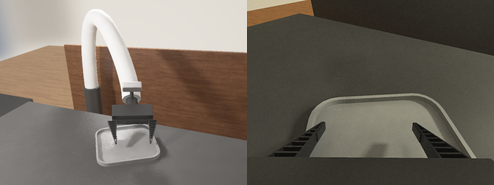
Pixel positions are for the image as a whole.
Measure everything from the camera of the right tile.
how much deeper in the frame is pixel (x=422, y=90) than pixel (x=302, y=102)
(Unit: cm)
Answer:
3.8
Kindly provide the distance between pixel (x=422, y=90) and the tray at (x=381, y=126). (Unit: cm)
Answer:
12.2
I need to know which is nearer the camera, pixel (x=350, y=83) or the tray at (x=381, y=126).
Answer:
tray at (x=381, y=126)
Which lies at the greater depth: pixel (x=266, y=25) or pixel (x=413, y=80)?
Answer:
pixel (x=266, y=25)
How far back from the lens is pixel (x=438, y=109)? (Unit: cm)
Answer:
21.9
